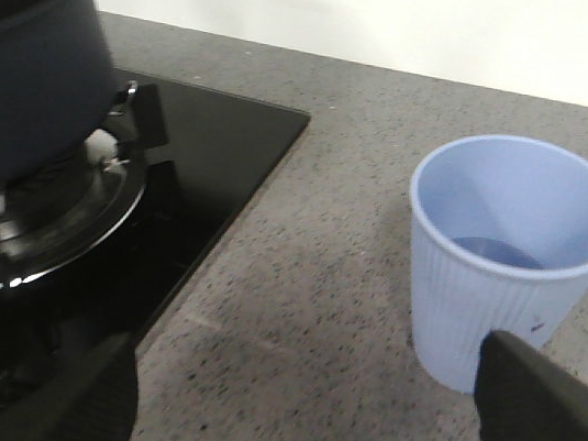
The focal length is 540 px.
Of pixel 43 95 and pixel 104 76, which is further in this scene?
pixel 104 76

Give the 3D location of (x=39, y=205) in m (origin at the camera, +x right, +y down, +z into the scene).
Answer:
(-0.154, -0.009, 0.334)

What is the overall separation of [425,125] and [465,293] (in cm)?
25.9

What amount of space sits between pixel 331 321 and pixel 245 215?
10.5 centimetres

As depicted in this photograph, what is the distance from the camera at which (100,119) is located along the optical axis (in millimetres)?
330

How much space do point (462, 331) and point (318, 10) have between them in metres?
0.36

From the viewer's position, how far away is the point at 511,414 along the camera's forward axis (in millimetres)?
97

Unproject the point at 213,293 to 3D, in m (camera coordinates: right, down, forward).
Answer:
(-0.048, 0.043, 0.324)

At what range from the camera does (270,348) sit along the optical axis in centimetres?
29.6

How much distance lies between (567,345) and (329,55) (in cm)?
34.4

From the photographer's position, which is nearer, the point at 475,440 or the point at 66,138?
the point at 475,440

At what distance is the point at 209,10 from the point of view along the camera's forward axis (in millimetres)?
542

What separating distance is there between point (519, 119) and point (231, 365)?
30.7cm

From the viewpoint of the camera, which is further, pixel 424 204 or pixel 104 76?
pixel 104 76

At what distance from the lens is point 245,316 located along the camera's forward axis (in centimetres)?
31.2

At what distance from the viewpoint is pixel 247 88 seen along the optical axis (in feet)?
1.60

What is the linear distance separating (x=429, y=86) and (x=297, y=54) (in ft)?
0.44

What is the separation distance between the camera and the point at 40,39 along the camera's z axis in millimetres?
268

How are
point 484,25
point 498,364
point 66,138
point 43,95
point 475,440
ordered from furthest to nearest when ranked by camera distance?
point 484,25 > point 66,138 > point 43,95 > point 475,440 > point 498,364

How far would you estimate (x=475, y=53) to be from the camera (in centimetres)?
45.9

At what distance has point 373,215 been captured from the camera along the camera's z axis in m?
0.37

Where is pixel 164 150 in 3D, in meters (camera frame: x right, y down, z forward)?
(-0.099, -0.054, 0.418)

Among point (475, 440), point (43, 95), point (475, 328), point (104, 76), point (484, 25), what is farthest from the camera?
point (484, 25)
